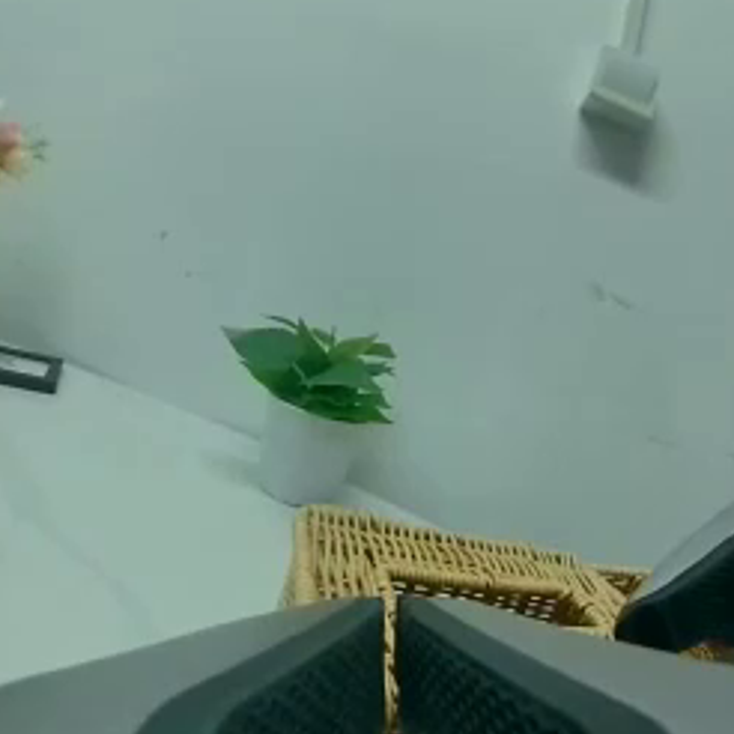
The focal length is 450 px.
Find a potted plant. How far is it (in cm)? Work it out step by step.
Location: (320, 377)
Edge pixels: (306, 324), (342, 481)
Size in the image = sqrt((342 - 306)**2 + (481 - 324)**2) = 161 px
Real size ~ 15.8 cm
Distance from the camera = focal length * real size / size in the image = 450 * 15.8 / 161 = 44.2 cm
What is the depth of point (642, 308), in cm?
55.9
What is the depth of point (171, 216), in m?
0.568
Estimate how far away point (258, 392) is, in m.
0.578
